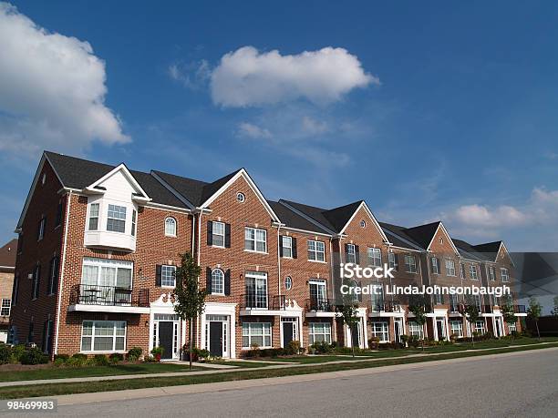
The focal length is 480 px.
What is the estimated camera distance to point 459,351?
105ft

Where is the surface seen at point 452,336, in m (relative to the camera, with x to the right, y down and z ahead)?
(16.64, 12.23, 45.72)

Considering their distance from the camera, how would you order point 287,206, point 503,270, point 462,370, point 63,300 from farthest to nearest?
point 503,270
point 287,206
point 63,300
point 462,370

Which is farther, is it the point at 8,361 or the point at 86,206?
the point at 86,206

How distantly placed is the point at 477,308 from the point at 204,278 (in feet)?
103

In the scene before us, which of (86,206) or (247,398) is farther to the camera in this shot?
(86,206)

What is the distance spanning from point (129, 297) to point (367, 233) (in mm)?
21427

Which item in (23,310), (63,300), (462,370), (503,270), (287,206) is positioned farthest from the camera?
(503,270)

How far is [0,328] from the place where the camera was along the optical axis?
4338 cm

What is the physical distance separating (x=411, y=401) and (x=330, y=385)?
13.6 ft

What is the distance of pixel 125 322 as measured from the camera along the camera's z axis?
82.6 ft

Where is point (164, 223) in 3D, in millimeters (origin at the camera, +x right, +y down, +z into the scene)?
(-6760, 862, 28188)

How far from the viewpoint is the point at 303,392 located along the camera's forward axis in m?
13.3

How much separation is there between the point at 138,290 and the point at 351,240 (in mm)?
18371

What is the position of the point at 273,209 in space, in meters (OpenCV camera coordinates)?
(-0.45, 0.07, 35.91)

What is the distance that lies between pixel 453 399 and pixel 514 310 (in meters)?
48.7

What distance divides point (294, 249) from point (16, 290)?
18871mm

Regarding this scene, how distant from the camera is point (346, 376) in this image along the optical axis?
1772 cm

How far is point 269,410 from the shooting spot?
401 inches

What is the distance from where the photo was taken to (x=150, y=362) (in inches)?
961

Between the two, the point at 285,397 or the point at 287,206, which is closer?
the point at 285,397

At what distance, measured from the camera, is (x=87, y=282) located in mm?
24641

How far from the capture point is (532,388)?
42.8ft
